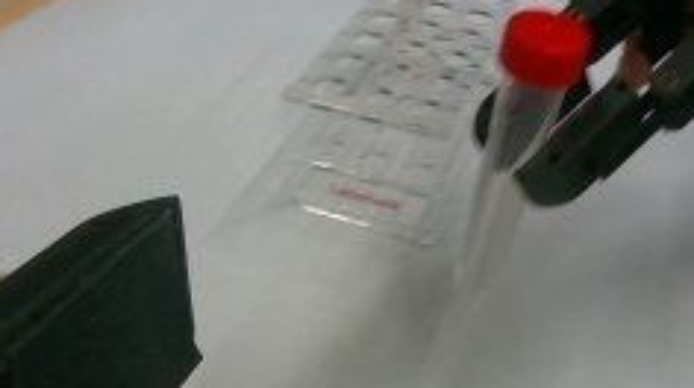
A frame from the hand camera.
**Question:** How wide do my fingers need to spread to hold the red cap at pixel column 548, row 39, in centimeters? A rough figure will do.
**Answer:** 2 centimeters

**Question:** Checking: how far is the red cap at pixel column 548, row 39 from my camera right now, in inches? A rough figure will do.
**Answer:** 6 inches

